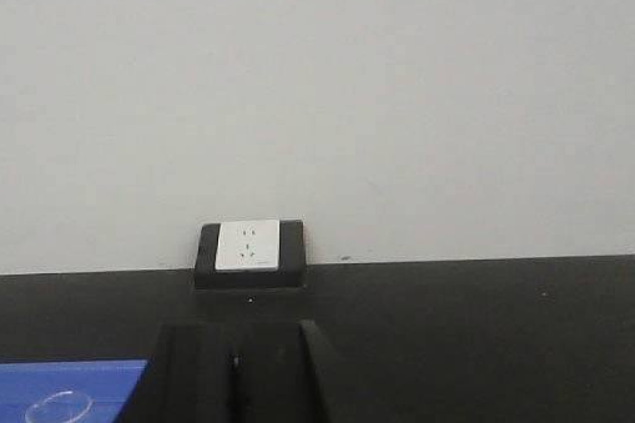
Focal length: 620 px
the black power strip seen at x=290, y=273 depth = 0.81 metres
